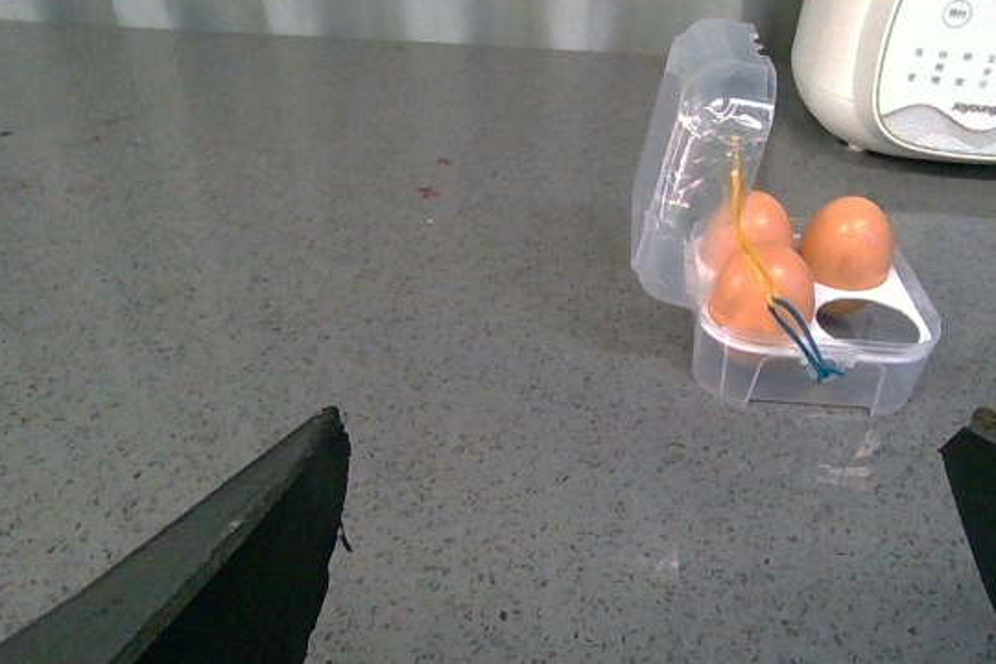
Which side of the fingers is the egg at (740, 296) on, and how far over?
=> Something like 0.055 meters to the right.
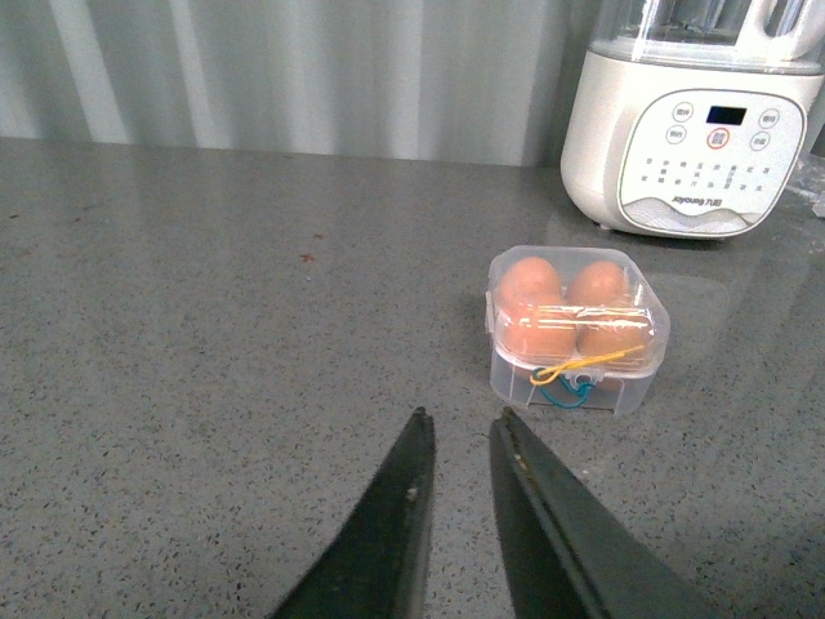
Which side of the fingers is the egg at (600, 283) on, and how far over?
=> Something like 0.113 meters to the right.
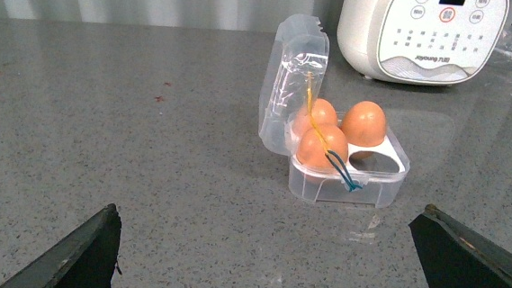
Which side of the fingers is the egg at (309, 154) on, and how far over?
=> Something like 0.053 meters to the right.
